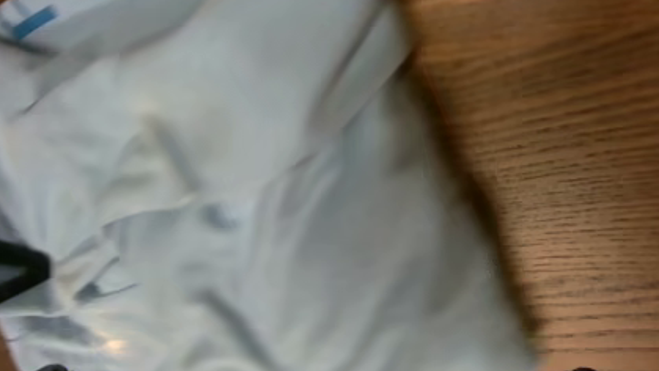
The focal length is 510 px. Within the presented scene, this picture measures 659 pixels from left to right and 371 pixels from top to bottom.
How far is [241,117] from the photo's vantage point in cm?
21.3

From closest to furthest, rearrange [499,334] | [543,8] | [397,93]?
[543,8]
[397,93]
[499,334]

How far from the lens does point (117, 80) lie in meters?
0.228

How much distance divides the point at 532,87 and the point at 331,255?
4.16 inches

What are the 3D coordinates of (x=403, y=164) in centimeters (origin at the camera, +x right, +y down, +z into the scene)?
(2.8, -0.8, 19.7)

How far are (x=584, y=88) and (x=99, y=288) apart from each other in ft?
0.896

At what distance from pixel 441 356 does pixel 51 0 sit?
0.237 meters

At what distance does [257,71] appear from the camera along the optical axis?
0.201 m

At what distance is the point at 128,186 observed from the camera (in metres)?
0.256

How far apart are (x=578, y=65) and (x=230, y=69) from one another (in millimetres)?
126

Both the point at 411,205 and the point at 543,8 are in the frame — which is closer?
the point at 543,8

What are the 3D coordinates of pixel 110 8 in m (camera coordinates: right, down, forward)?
(-0.094, -0.076, 0.220)

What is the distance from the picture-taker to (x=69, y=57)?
0.239 m

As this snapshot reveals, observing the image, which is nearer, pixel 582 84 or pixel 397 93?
pixel 582 84

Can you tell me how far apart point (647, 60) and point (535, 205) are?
0.059 m

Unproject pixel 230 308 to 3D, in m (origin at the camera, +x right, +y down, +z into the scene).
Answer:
(-0.053, 0.065, 0.266)

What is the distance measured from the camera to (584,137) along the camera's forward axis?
17.4 centimetres

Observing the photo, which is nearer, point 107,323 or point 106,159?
point 106,159

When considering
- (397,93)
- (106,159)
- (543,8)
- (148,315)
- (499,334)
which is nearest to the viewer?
(543,8)

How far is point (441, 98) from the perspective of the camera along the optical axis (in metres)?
0.186

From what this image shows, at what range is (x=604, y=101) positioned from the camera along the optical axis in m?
0.167

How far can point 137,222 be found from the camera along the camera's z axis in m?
0.265

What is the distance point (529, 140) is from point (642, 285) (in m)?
0.070
